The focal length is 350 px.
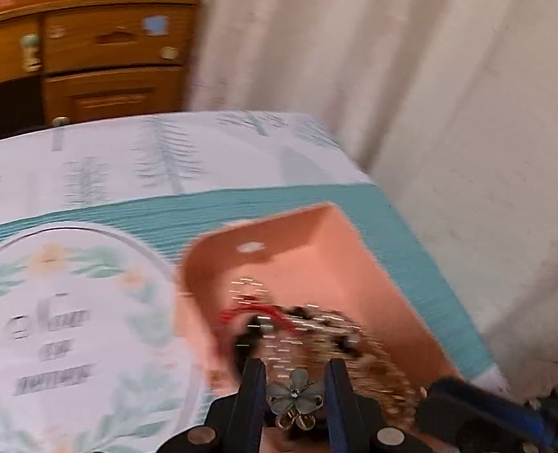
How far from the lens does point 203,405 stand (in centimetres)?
18.0

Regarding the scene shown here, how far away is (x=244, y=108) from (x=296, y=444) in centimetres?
50.1

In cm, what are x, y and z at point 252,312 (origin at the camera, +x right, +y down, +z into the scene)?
(-1.7, 5.6, 22.2)

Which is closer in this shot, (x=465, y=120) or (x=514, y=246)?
(x=514, y=246)

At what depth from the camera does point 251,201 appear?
31.0cm

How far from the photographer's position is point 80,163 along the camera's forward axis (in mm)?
288

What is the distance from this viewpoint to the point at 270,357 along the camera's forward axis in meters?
0.196

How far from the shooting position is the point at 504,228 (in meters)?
0.251

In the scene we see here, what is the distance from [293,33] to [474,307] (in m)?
0.437

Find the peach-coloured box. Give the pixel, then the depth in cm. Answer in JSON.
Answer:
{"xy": [338, 260], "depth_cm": 26.2}

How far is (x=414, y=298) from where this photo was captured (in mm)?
286

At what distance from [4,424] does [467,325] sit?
0.372m

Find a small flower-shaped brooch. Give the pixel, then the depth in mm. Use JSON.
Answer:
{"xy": [296, 391], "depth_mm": 122}

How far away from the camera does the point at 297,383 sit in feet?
0.410

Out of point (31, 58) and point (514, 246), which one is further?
point (31, 58)

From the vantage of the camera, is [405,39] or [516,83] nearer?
[516,83]

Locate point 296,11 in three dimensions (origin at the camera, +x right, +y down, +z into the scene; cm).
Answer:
(2.2, -31.7, 44.1)

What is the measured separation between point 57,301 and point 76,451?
0.099 metres

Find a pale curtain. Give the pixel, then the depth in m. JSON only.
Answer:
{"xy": [489, 67], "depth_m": 0.230}

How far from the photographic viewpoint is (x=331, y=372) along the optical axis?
0.105 m
